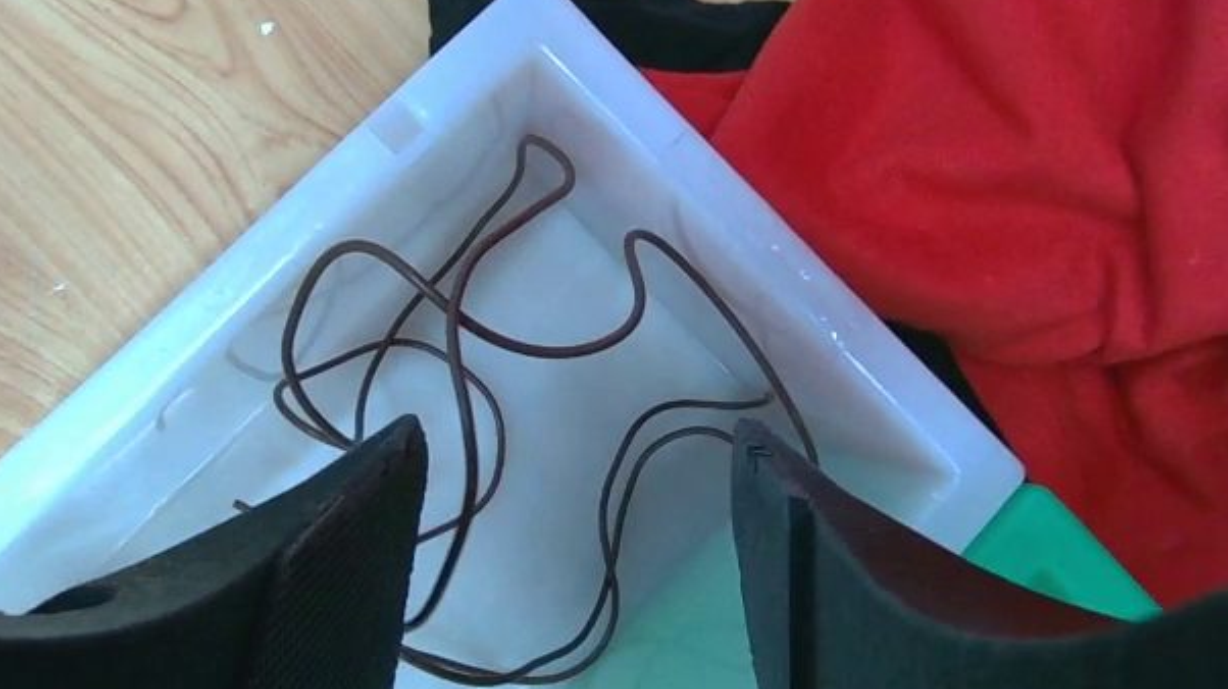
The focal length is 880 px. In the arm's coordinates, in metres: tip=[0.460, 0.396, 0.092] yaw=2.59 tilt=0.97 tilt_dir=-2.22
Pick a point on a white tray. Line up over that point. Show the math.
White tray: pixel (27, 533)
Where the gripper would land: (553, 429)
Gap right in the picture ≈ -0.085 m
Gap up in the picture ≈ -0.013 m
Picture right, in the arm's axes = (cos(yaw), sin(yaw)) = (cos(2.59), sin(2.59)) = (-0.852, 0.524)
Picture up, in the arm's axes = (-sin(yaw), cos(yaw)) = (-0.524, -0.852)
Move = gap right × picture right + gap up × picture up = -0.085 × (-0.852, 0.524) + (-0.013) × (-0.524, -0.852) = (0.079, -0.033) m
New position = tip + move = (0.460, 0.396) + (0.079, -0.033) = (0.539, 0.363) m
Distance to move = √(0.079² + (-0.033)²) = 0.086 m
Lined up before moving (within 0.02 m)? 0.086 ≥ 0.02, so no
